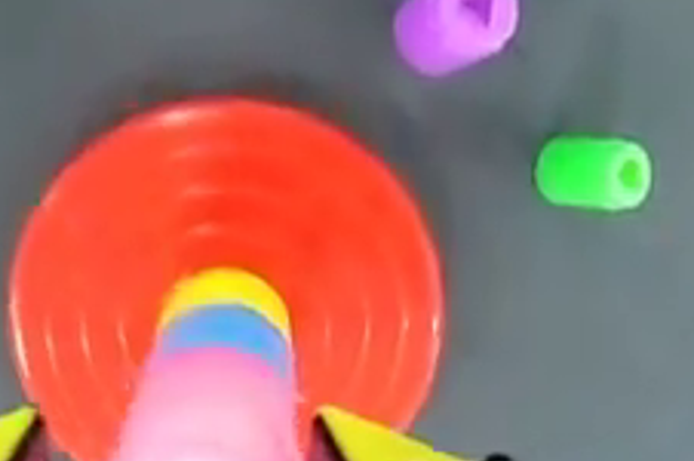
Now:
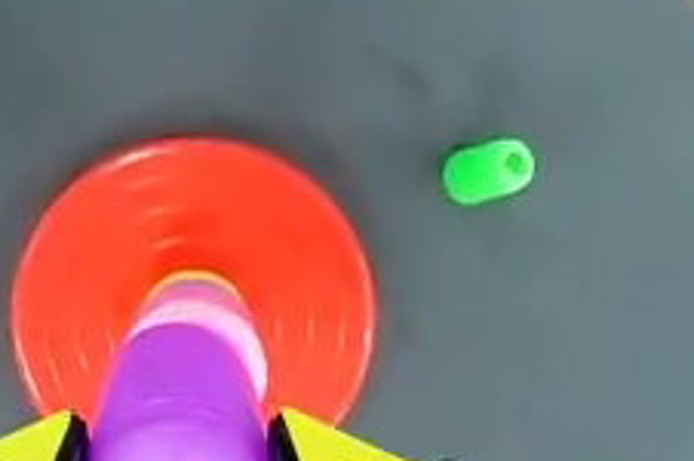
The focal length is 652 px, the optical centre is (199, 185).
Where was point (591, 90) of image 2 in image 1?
out of view
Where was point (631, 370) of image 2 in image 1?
out of view
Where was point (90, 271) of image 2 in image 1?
[108, 249]
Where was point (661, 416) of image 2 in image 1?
out of view
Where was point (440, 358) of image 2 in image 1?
[502, 367]
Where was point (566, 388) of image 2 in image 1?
[629, 408]
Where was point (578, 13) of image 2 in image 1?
out of view
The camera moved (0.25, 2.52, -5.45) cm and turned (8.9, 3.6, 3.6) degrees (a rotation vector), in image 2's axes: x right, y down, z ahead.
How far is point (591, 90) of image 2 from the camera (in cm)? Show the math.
Same point in image 1: out of view, so can't triangulate
Depth ~ 32.5 cm
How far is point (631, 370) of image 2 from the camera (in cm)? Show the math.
Same point in image 1: out of view, so can't triangulate
Depth ~ 30.8 cm
